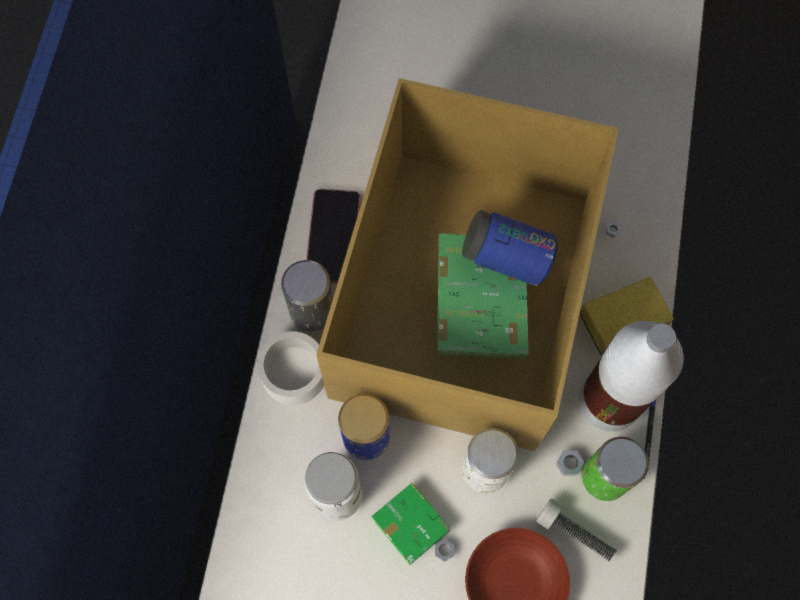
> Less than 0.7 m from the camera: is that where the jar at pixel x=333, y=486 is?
nope
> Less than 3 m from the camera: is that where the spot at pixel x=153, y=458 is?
yep
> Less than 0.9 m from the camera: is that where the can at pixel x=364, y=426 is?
nope
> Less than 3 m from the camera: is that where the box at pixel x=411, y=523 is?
yep
